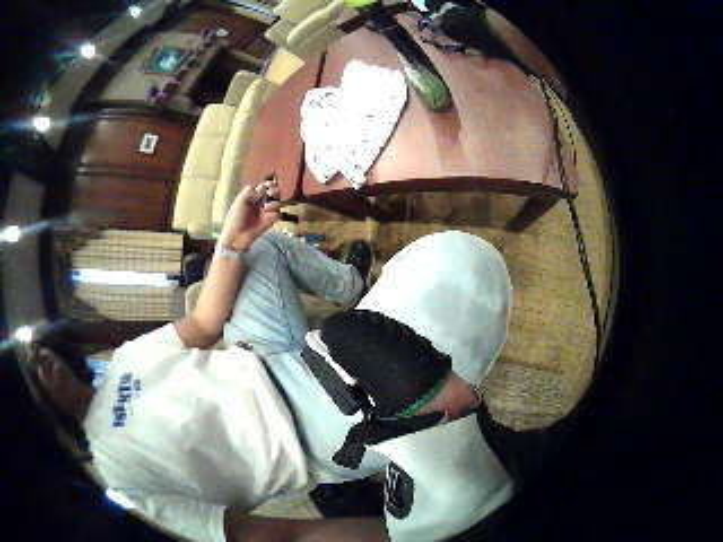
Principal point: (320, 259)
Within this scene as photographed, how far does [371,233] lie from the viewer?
0.873m

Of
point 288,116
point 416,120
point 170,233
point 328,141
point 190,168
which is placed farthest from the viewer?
point 170,233

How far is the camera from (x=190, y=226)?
1.206 meters

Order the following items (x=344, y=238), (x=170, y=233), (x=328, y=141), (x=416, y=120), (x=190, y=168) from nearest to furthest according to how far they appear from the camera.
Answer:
(x=416, y=120), (x=328, y=141), (x=344, y=238), (x=190, y=168), (x=170, y=233)

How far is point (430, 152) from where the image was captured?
23.0cm

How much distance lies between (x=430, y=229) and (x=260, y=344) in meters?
0.752

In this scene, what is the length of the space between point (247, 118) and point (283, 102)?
3.187ft

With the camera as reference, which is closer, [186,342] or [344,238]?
[186,342]

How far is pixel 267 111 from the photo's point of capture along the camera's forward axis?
2.539 feet

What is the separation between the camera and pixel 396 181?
0.941ft

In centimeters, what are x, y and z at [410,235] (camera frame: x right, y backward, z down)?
(40.0, -73.1, -10.5)

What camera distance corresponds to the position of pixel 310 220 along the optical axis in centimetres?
122.3

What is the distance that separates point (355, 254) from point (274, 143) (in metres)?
0.614

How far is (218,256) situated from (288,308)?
22.3 centimetres

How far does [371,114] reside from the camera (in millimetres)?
282

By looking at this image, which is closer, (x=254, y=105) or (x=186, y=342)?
(x=186, y=342)

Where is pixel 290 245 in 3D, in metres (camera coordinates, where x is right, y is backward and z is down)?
(-0.096, -0.547, -0.045)

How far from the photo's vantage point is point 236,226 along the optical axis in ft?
1.198

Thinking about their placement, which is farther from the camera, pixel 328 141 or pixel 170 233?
pixel 170 233

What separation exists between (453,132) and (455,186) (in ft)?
0.307

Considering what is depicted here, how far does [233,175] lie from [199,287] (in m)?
0.920

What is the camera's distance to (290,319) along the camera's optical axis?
44.5 centimetres

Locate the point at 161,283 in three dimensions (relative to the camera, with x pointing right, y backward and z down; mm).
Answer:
(-2846, -2405, 433)
